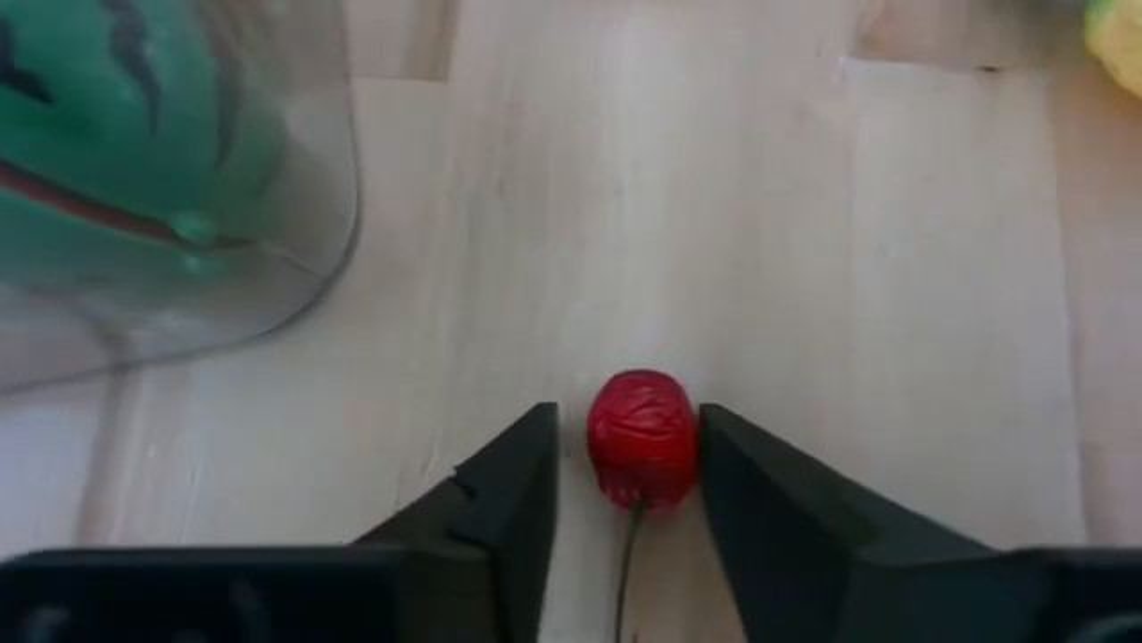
Which of the striped green melon or the small dark-red cherry is the shorter distance from the camera?
1) the small dark-red cherry 2) the striped green melon
2
Width across the small dark-red cherry, please. (in mm) No need to be exact.
19mm
